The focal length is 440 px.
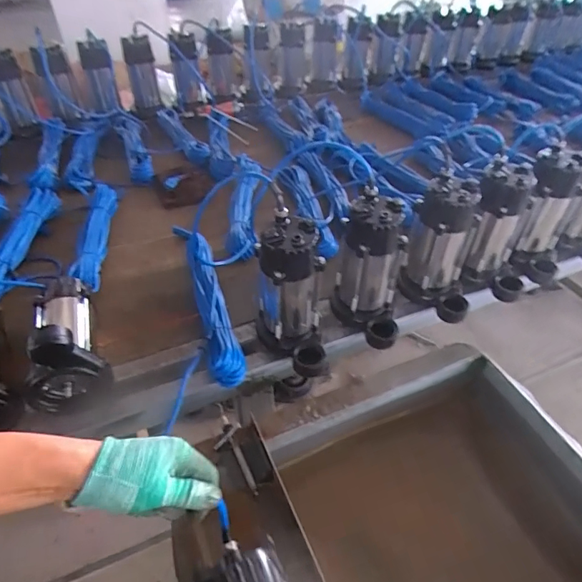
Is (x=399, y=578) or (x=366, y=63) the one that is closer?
(x=399, y=578)

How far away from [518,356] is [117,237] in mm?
1647

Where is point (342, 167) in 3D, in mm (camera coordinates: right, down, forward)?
(138, -329, 1175)

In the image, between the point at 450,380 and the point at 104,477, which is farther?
the point at 450,380

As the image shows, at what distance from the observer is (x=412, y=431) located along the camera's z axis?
0.806 metres

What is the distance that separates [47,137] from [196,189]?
1.679 feet

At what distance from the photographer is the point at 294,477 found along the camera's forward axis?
2.634ft

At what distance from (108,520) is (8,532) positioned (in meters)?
0.266

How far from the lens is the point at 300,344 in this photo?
761 mm

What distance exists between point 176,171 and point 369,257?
2.150 feet

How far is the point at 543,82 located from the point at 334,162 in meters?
0.841

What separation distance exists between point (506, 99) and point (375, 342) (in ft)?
3.733

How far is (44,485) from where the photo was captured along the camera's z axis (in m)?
0.393

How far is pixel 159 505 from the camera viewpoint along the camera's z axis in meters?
0.410

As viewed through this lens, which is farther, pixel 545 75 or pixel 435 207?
pixel 545 75

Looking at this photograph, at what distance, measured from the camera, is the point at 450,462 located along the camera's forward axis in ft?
2.414

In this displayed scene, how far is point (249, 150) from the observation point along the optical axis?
51.49 inches

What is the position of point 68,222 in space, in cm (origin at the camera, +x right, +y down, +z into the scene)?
(-56.6, -17.4, 112.2)

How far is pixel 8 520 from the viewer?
1.251 m

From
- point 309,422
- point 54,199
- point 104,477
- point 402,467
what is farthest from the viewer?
point 54,199

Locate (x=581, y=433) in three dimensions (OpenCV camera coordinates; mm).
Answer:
(958, 470, 1452)

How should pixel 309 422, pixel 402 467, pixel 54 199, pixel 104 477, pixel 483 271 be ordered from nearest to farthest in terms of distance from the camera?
1. pixel 104 477
2. pixel 309 422
3. pixel 402 467
4. pixel 483 271
5. pixel 54 199

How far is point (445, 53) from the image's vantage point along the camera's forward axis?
1.644 metres
